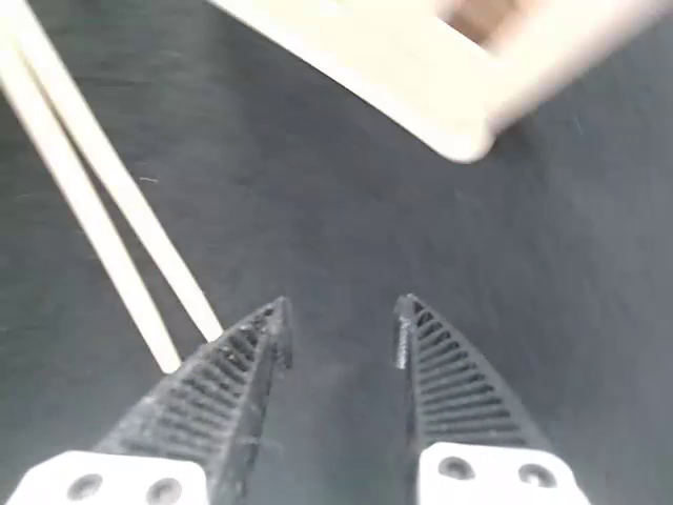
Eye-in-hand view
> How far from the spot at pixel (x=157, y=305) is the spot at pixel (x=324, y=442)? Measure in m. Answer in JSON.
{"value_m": 0.079}
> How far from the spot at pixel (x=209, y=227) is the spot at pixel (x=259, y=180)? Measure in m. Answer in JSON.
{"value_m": 0.028}
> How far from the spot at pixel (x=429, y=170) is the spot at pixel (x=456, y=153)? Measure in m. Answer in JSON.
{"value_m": 0.017}
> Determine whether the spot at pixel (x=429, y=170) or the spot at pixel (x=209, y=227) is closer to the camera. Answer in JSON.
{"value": "spot at pixel (x=209, y=227)"}
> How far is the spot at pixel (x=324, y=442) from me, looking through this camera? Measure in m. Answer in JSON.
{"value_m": 0.178}
